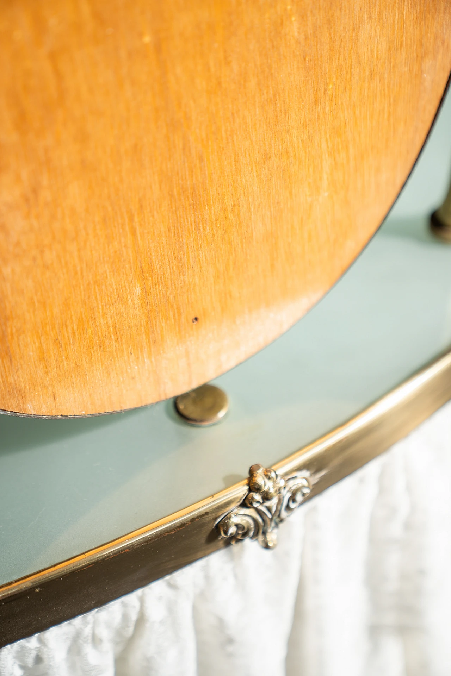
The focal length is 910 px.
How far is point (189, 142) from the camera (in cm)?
31.0
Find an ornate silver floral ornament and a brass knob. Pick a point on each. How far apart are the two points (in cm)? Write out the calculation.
Ornate silver floral ornament: at (264, 506), depth: about 36.9 cm
Brass knob: at (202, 405), depth: about 40.4 cm
Gap across the image: about 4.6 cm
Depth gap = 40.4 - 36.9 = 3.5 cm
Straight-line distance = sqrt(gap across the image^2 + depth gap^2) = sqrt(4.6^2 + 3.5^2) = 5.8 cm
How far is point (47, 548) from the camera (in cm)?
35.0
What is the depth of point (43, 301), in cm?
30.9
